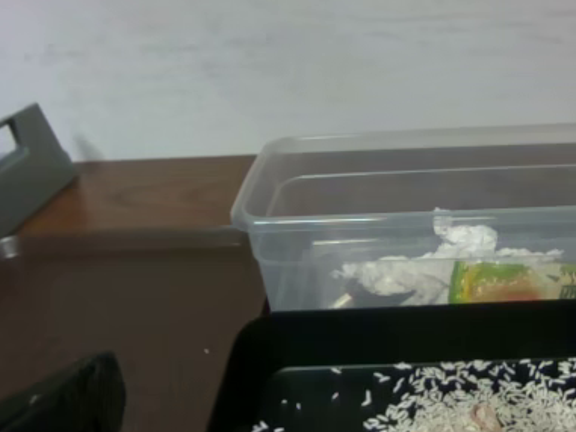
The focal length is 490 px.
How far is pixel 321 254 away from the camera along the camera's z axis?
0.957 ft

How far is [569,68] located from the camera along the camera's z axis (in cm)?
51.2

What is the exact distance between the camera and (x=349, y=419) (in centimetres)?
27.9

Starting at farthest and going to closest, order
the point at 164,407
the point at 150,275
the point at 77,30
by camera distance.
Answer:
the point at 77,30, the point at 150,275, the point at 164,407

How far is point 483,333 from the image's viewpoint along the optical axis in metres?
0.290

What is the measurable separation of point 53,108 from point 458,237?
57.3 cm

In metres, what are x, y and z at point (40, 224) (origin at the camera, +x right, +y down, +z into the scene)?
(-0.258, 0.009, 0.560)

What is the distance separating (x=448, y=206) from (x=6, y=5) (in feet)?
1.804

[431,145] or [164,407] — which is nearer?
[164,407]

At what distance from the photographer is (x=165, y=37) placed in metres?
0.587

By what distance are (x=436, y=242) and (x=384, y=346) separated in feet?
0.255

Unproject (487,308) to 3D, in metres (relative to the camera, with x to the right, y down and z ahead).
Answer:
(0.121, 0.057, 0.284)

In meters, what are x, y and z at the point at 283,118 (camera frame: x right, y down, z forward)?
(-0.003, -0.119, 0.609)

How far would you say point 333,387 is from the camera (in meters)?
0.301

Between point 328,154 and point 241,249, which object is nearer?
point 328,154

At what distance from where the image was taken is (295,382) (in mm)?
310

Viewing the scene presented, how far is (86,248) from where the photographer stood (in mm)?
493

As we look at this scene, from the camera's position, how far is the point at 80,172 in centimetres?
67.2

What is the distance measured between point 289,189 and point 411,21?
0.266m

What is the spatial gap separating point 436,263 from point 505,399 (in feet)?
0.311

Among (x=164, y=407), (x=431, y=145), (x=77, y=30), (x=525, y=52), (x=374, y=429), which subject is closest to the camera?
(x=374, y=429)

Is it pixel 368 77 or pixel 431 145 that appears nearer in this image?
pixel 431 145

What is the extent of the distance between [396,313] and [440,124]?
0.348m
